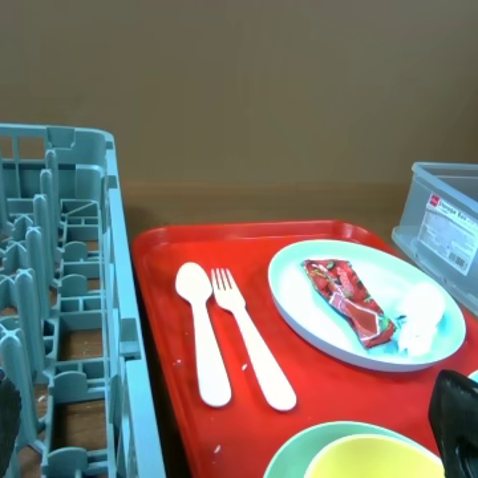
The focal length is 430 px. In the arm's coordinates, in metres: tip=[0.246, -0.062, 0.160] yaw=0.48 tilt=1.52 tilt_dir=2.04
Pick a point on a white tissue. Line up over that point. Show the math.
White tissue: pixel (421, 316)
Spot straight below the gripper: below the picture
Error right in the picture ≈ 0.208 m
Error up in the picture ≈ 0.248 m
Picture right, in the arm's axes = (cos(yaw), sin(yaw)) = (cos(0.48), sin(0.48)) = (0.887, 0.462)
Picture up, in the arm's axes = (-sin(yaw), cos(yaw)) = (-0.462, 0.887)
Move = error right · picture right + error up · picture up = 0.208 · (0.887, 0.462) + 0.248 · (-0.462, 0.887) = (0.070, 0.316) m
New position = tip + move = (0.246, -0.062) + (0.070, 0.316) = (0.316, 0.254) m
Length of the move = √(0.070² + 0.316²) = 0.324 m
Lined up before the move (within 0.02 m)? 0.324 ≥ 0.02, so no
